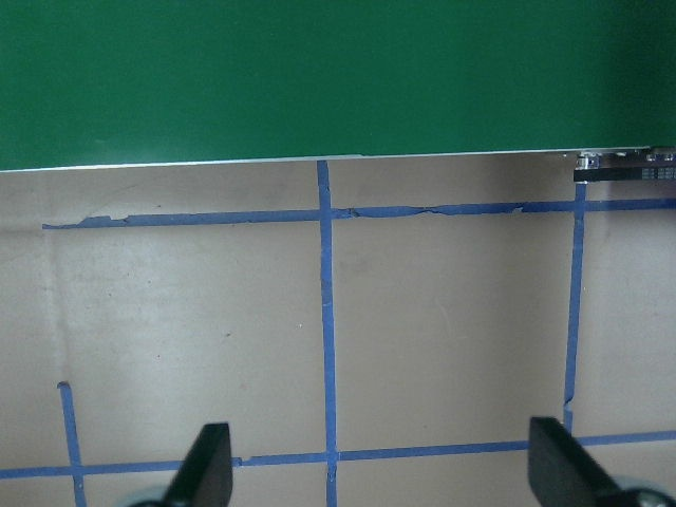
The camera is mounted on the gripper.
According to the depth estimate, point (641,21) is 0.366 m from the camera.
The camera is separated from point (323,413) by 0.484 m.
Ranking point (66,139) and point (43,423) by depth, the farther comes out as point (43,423).
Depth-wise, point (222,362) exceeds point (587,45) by 0.102 m.
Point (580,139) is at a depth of 0.376 m.
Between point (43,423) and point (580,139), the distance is 0.539 m.
